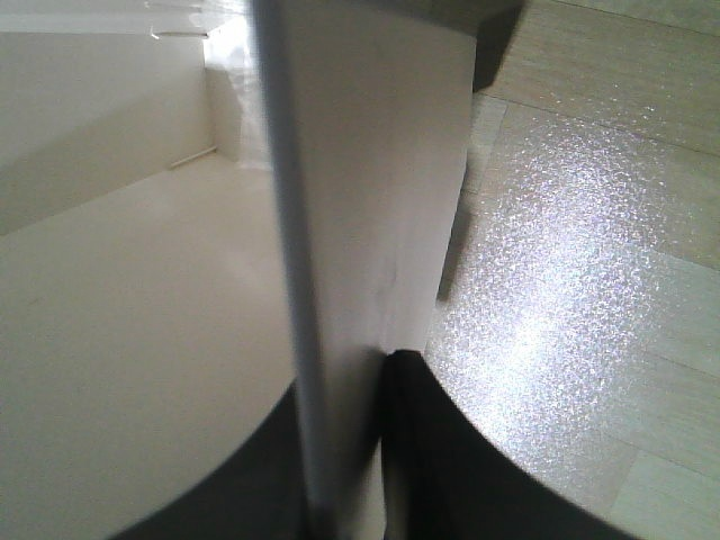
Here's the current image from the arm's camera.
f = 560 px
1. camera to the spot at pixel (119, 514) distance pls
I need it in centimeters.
20.2cm
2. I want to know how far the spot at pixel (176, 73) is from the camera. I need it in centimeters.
47.8cm
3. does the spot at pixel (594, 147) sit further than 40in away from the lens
No
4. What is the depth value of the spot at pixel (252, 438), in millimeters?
83mm
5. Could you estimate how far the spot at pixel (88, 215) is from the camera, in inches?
16.0in
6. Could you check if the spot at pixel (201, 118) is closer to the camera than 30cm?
No
